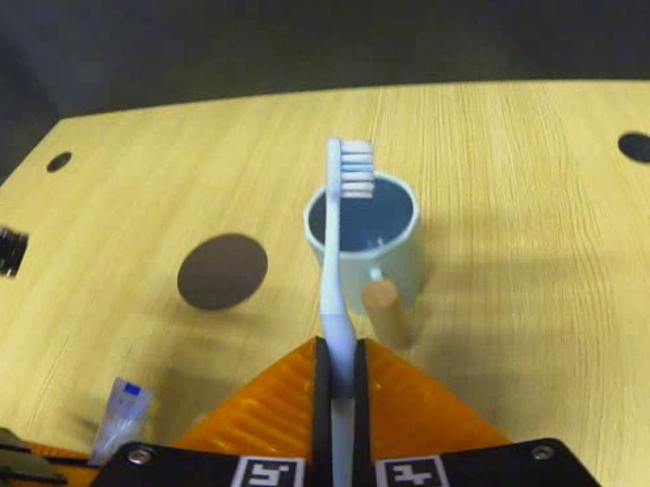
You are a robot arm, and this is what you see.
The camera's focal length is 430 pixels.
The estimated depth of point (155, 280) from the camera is 42.8 cm.
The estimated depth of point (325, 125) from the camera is 50.7 cm.
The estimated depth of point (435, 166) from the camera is 42.0 cm.
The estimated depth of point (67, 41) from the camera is 51.4 cm.
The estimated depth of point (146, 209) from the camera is 49.9 cm.
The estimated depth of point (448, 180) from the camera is 40.4 cm.
